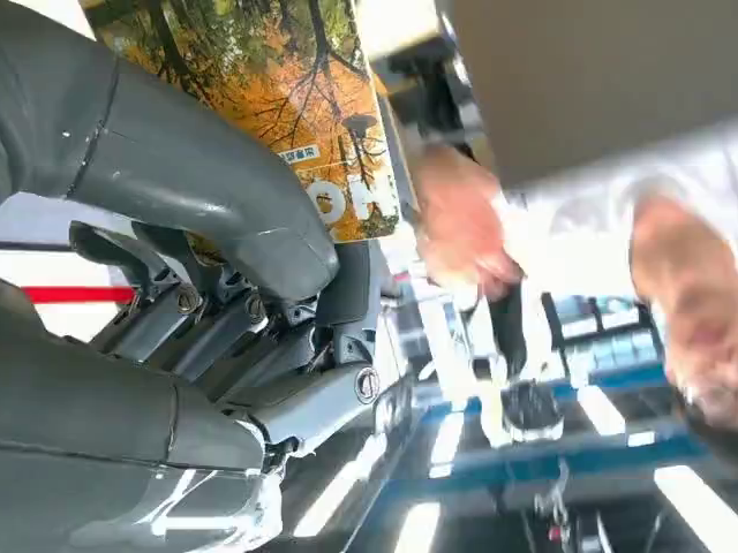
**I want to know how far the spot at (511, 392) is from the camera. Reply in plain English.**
Looks like 78.8 inches.

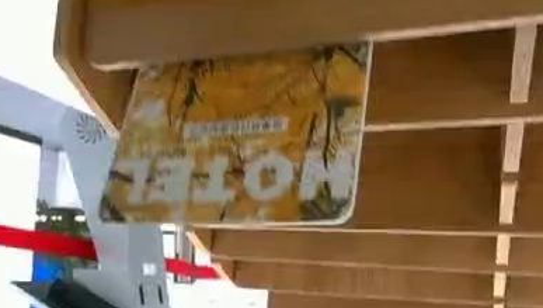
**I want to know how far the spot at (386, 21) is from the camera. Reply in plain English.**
Looks like 4.8 inches.

